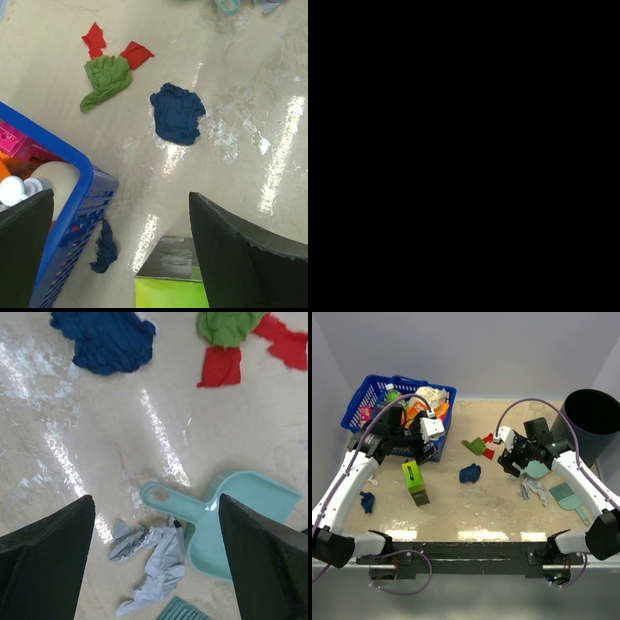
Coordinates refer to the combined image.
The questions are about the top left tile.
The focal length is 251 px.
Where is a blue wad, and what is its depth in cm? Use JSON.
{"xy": [178, 113], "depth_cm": 39.7}
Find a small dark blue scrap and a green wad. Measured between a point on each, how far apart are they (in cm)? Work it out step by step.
Small dark blue scrap: at (105, 247), depth ≈ 39.7 cm
Green wad: at (106, 77), depth ≈ 43.7 cm
Gap across the image ≈ 28.3 cm
Depth gap = 43.7 - 39.7 = 4.0 cm
Total distance = √(gap across the image² + depth gap²) = √(28.3² + 4.0²) = 28.6 cm
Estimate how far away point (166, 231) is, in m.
0.394
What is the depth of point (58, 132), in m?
0.462
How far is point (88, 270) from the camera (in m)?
0.417
